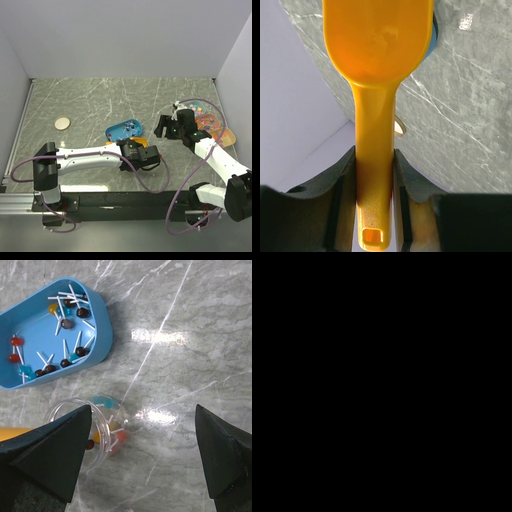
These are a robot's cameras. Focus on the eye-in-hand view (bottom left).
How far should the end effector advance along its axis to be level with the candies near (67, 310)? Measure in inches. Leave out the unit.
6.7

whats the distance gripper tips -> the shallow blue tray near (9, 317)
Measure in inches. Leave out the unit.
10.1

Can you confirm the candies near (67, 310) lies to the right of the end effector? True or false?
false

